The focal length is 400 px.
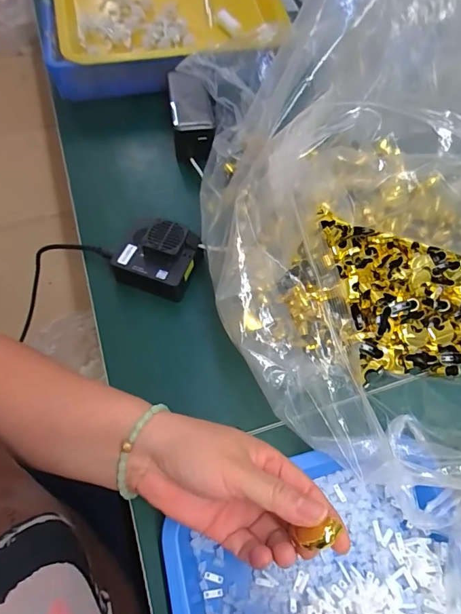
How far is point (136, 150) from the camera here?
0.555 meters

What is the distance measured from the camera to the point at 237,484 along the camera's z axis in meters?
0.249

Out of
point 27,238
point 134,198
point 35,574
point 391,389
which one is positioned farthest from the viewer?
point 27,238

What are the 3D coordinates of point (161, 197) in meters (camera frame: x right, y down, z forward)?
(-0.089, -0.142, 0.523)

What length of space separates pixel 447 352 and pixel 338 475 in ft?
0.545

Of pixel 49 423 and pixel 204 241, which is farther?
pixel 204 241

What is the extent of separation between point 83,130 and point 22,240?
0.816 m

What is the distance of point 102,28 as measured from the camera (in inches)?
23.30

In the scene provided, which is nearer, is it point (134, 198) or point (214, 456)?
point (214, 456)

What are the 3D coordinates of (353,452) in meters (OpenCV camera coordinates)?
(0.098, 0.116, 0.322)

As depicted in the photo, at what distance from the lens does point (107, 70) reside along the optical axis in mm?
560

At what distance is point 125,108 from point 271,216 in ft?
1.073

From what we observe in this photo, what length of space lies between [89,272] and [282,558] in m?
0.343

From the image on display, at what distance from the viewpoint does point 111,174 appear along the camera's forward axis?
0.548 m

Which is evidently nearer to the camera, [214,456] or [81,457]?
[214,456]

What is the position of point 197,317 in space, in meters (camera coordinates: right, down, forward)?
(-0.035, 0.011, 0.425)

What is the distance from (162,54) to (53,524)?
58.0 cm

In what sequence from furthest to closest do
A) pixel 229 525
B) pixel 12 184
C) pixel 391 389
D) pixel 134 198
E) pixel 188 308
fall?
pixel 12 184 → pixel 134 198 → pixel 188 308 → pixel 391 389 → pixel 229 525

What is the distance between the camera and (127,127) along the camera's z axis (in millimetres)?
576

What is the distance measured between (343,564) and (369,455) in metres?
0.084

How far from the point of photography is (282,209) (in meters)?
0.408

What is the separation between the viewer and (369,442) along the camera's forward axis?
1.058 ft

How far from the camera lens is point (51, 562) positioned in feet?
0.808
